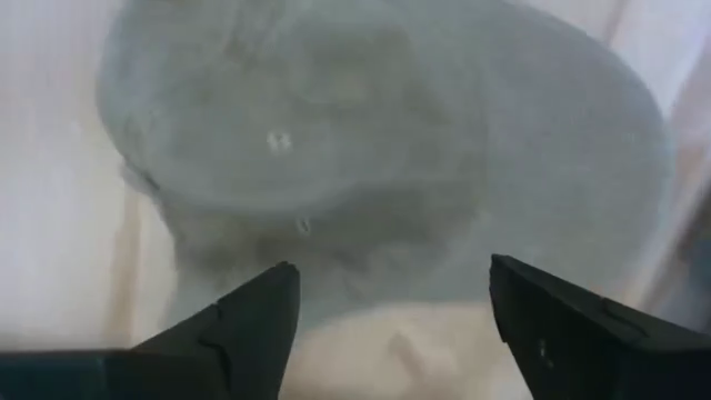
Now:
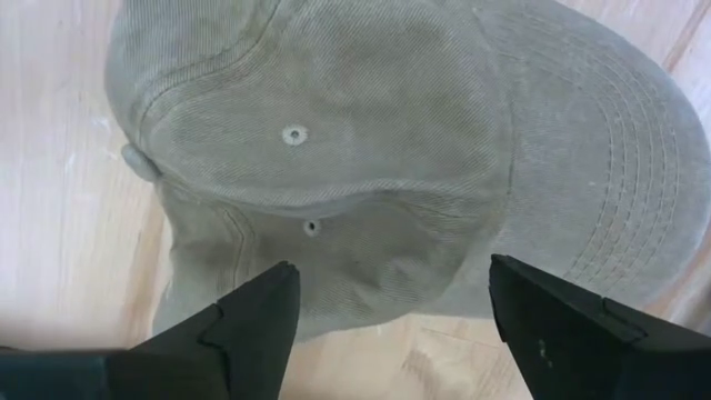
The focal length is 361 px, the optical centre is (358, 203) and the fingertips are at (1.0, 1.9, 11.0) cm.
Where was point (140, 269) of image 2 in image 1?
[120, 268]
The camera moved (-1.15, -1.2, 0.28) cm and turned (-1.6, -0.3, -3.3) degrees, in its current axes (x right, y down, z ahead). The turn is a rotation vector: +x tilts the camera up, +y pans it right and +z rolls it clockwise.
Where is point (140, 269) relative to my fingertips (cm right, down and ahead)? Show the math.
Match in image 1: (120, 268)
Lens distortion: small
Without the rotation = (120, 268) rotated by (1.6, 0.3, 3.3) degrees = (121, 244)
Parallax in y = 244 - 269 = -25 px
Pixels from centre = 244 - 203 = 41 px
Depth = (focal length * move down - pixels from centre * move ahead) / parallax = (361 * (-1.2) - 41 * 0.28) / (-25) = (-433.2 - 11.48) / (-25) = -444.68 / (-25) = 17.8 cm
Right of the camera: about -10.9 cm
Down from the camera: about 3.3 cm
From the fingertips = (right, down, depth) - fingertips = (-10.9, 3.3, 17.8) - (1.0, 1.9, 11.0) = (-11.9, 1.4, 6.8) cm
Between the fingers? no
